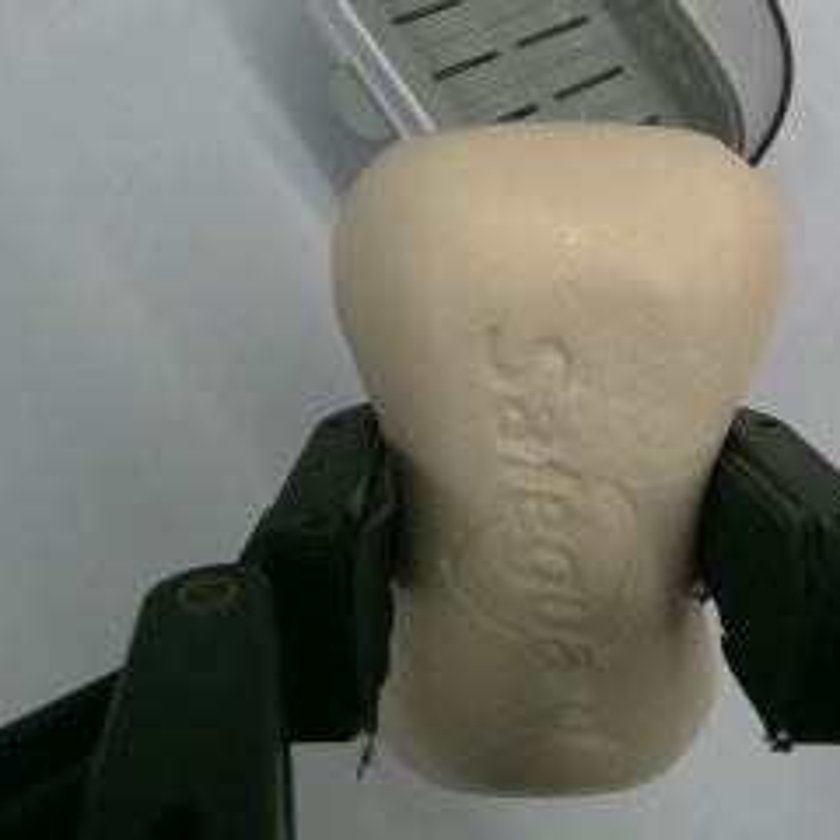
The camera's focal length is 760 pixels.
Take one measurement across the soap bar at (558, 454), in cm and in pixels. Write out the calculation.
Actual size ≈ 8.0 cm
Endpoints: (558, 124), (558, 792)
Apparent size = 792 - 124 = 668 px
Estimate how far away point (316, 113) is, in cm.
21.2
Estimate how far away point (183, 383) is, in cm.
20.0
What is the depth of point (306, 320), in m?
0.21
